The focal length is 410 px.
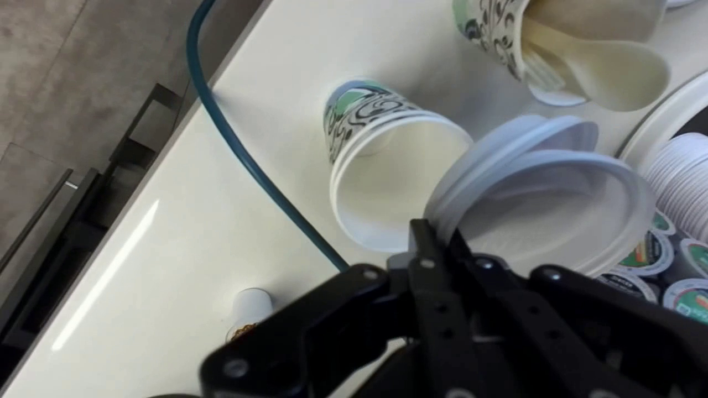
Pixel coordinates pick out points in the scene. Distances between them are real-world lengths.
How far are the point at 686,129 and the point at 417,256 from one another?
40.7 centimetres

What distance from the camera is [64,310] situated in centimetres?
37.1

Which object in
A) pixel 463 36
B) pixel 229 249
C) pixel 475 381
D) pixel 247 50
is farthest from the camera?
pixel 229 249

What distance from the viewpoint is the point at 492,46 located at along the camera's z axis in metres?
0.247

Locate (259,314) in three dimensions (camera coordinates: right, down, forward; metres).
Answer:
(-0.090, 0.105, 0.374)

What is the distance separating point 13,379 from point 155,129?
2.340 feet

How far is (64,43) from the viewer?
101.6 cm

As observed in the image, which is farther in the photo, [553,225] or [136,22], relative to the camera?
[136,22]

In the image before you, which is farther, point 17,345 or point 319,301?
point 17,345

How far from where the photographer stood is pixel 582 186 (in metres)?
0.182

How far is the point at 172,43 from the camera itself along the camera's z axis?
106.9 cm

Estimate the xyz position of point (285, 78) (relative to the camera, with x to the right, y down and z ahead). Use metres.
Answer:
(-0.053, -0.091, 0.301)

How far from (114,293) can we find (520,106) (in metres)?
0.404

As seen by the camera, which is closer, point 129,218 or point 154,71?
point 129,218

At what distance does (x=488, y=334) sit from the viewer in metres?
0.105

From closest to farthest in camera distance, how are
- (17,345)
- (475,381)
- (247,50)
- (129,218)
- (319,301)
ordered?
(475,381)
(319,301)
(247,50)
(129,218)
(17,345)

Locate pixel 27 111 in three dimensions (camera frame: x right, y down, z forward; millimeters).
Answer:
(-864, -235, 1070)

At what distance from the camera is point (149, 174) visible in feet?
1.098

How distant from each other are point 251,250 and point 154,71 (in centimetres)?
92.7

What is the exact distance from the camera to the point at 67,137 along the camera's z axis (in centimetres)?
112.5

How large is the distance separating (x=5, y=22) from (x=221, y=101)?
3.447ft

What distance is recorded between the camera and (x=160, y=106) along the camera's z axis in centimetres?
96.5

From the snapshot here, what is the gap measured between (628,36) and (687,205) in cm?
22.7
